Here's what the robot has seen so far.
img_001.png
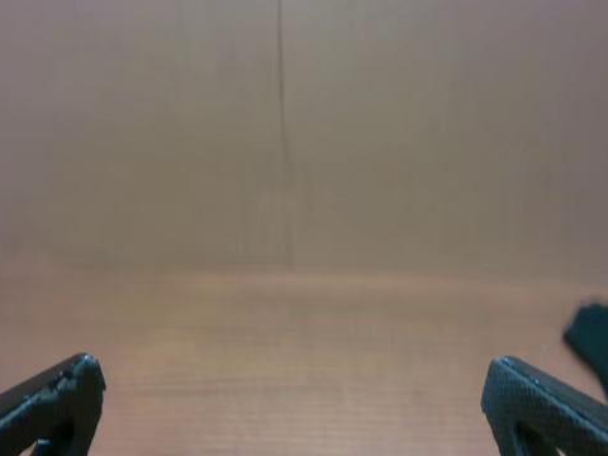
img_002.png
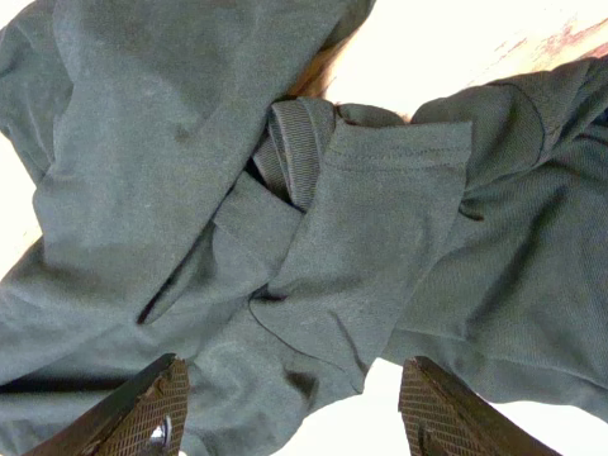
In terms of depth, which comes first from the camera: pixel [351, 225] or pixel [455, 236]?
pixel [351, 225]
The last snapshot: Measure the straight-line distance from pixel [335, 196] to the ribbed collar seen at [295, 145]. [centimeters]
2.8
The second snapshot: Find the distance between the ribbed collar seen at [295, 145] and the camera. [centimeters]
18.0
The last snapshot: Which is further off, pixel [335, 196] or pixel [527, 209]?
pixel [527, 209]
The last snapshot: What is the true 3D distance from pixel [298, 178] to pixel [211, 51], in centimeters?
8.6
